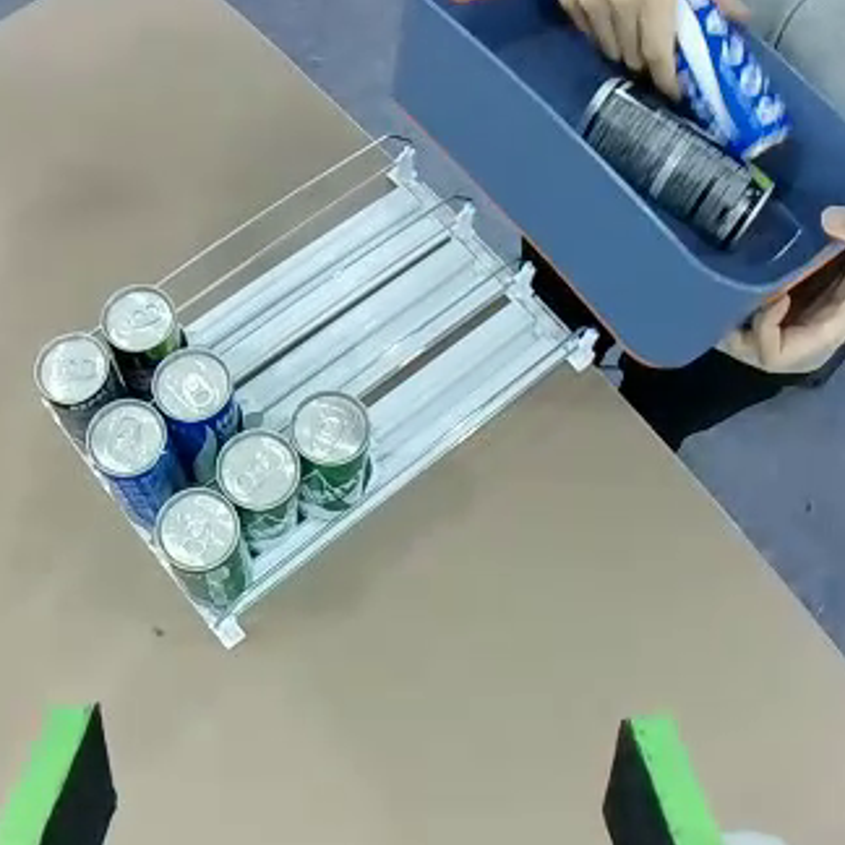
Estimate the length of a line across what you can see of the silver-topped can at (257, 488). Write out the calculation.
True size: about 4.5 cm
Opposite edges: (233, 501), (297, 468)
Apparent size = sqrt((297 - 233)^2 + (501 - 468)^2) = 72 px
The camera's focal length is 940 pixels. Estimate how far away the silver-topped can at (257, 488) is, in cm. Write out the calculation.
Distance = focal length * true size / apparent size = 940 * 4.5 / 72 = 58.8 cm
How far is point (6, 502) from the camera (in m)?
0.71
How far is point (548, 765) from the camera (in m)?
0.66
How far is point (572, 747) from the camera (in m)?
0.67
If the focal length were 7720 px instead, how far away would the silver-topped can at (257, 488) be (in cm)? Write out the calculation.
Distance = focal length * true size / apparent size = 7720 * 4.5 / 72 = 482.5 cm
